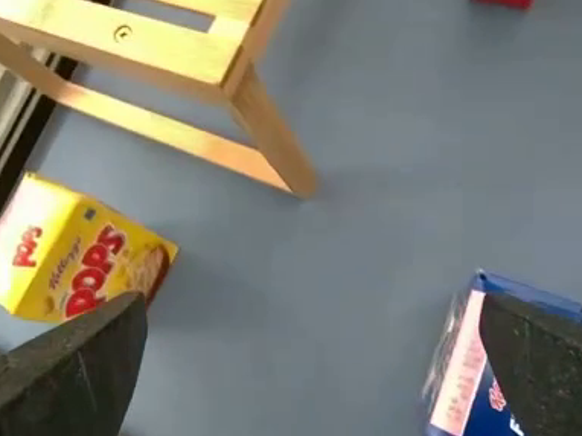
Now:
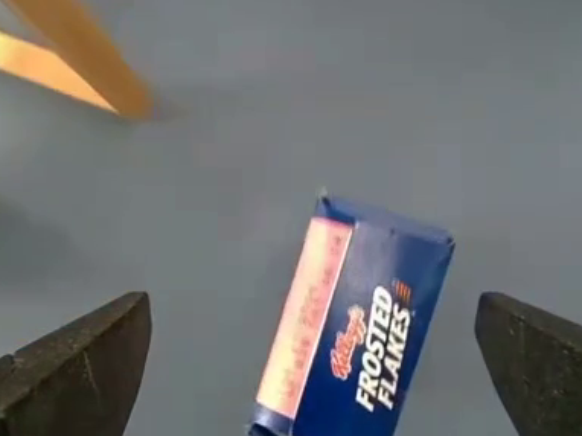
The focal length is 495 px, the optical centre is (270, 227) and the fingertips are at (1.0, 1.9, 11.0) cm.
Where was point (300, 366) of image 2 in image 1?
[465, 398]
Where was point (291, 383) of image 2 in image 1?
[458, 410]
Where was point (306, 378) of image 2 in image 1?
[470, 407]
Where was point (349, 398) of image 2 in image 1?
[505, 426]
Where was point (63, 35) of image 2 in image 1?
[270, 141]
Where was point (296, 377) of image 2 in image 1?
[461, 406]
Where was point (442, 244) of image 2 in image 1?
[578, 313]
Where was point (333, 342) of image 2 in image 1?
[491, 382]
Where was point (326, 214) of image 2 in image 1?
[482, 286]
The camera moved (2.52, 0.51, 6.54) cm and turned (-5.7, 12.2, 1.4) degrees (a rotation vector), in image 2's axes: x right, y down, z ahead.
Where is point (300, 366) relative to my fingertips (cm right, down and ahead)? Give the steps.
Match in image 1: (465, 398)
Lens distortion: small
With the camera's turn undone = (465, 398) rotated by (5.7, -12.2, -1.4) degrees = (351, 333)
Disparity in x = 351 − 300 = 51 px
Pixels from centre = 351 − 270 = 81 px
Depth = (focal length × move right − pixels from centre × move ahead) / disparity = (495 × 2.52 − 81 × 6.54) / 51 = (1247.4 − 529.74) / 51 = 717.66 / 51 = 14.1 cm
Right of the camera = (x − centre x) × depth / focal length = (300 − 270) × 14.1 / 495 = 0.9 cm
Down from the camera = (y − centre y) × depth / focal length = (366 − 227) × 14.1 / 495 = 4.0 cm
Offset = (right, down, depth) − fingertips = (0.9, 4.0, 14.1) − (1.0, 1.9, 11.0) = (-0.1, 2.1, 3.1) cm
Would closing now pinch that exact spot? no
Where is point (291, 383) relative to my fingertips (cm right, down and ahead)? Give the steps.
Match in image 1: (458, 410)
Lens distortion: small
With the camera's turn undone = (458, 410) rotated by (5.7, -12.2, -1.4) degrees = (345, 344)
Disparity in x = 345 − 291 = 54 px
Pixels from centre = 345 − 270 = 75 px
Depth = (focal length × move right − pixels from centre × move ahead) / disparity = (495 × 2.52 − 75 × 6.54) / 54 = (1247.4 − 490.5) / 54 = 756.9 / 54 = 14.0 cm
Right of the camera = (x − centre x) × depth / focal length = (291 − 270) × 14.0 / 495 = 0.6 cm
Down from the camera = (y − centre y) × depth / focal length = (383 − 227) × 14.0 / 495 = 4.4 cm
Offset = (right, down, depth) − fingertips = (0.6, 4.4, 14.0) − (1.0, 1.9, 11.0) = (-0.4, 2.5, 3.0) cm
Would closing now pinch that exact spot? no
